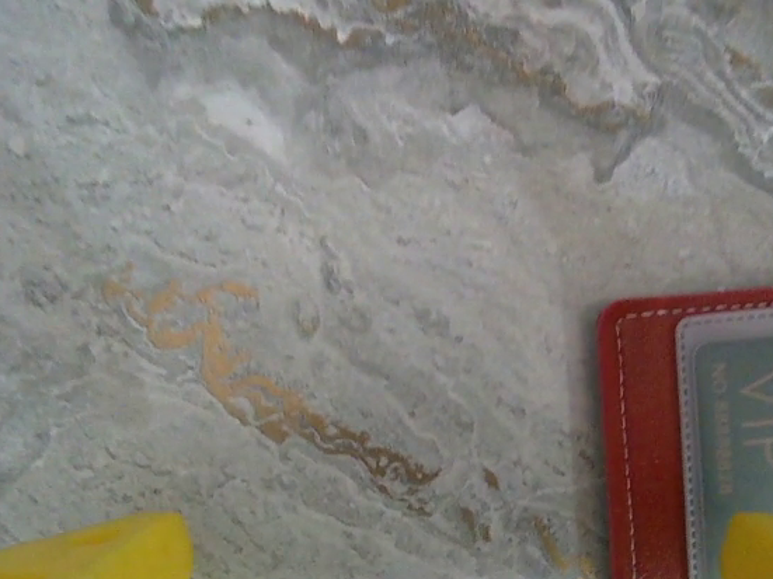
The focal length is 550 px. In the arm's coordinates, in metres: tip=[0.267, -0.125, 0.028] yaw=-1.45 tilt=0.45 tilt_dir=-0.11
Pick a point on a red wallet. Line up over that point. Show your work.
Red wallet: pixel (639, 360)
Spot straight below the gripper: (446, 514)
Gap right in the image: about 0.037 m
Gap up in the image: about 0.030 m
Image right, in the arm's axes = (cos(yaw), sin(yaw)) = (cos(-1.45), sin(-1.45)) = (0.121, -0.993)
Image up, in the arm's axes = (-sin(yaw), cos(yaw)) = (0.993, 0.121)
Move = gap right * image right + gap up * image up = 0.037 * (0.121, -0.993) + 0.030 * (0.993, 0.121) = (0.034, -0.033) m
Target = tip + move = (0.267, -0.125) + (0.034, -0.033) = (0.301, -0.158) m
Length of the move = sqrt(0.034^2 + (-0.033)^2) = 0.047 m
Lined up before the move (within 0.02 m)? 0.047 >= 0.02, so no
